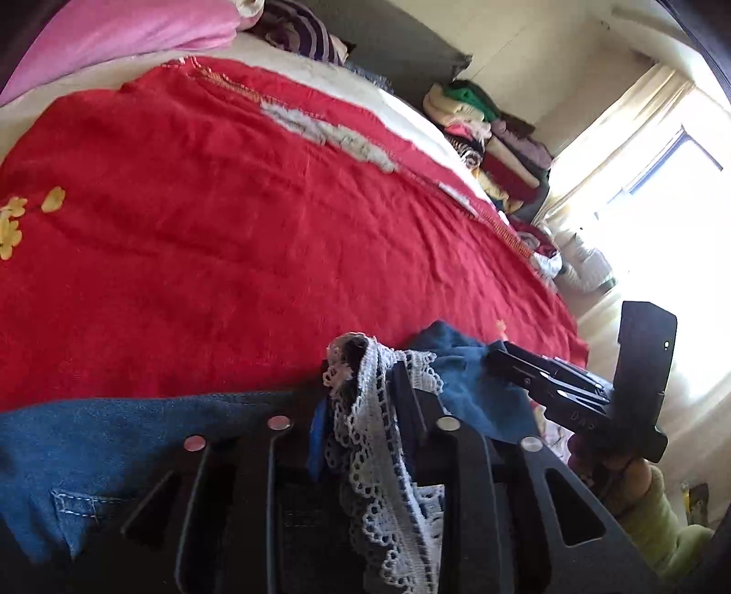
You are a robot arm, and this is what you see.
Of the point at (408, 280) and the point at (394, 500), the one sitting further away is the point at (408, 280).
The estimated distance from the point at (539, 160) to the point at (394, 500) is 211.8 centimetres.
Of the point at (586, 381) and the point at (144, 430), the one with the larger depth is the point at (586, 381).
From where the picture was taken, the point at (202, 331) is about 10.6 centimetres away.
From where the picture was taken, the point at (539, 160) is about 147.6 centimetres away.
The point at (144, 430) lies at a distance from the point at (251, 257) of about 10.2 centimetres.
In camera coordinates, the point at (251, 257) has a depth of 14.0 centimetres.
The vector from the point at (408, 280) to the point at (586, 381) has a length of 17.5 centimetres.
